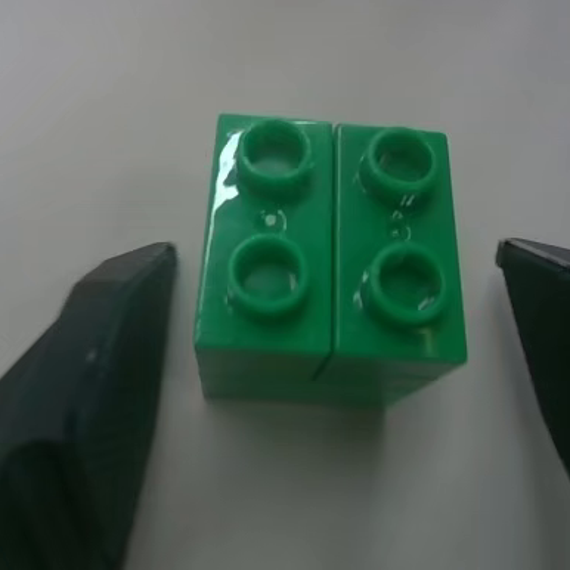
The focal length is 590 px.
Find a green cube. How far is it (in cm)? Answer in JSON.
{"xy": [327, 257], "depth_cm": 7.8}
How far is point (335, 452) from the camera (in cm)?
9.0
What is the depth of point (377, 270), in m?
0.074
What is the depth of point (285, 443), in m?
0.090
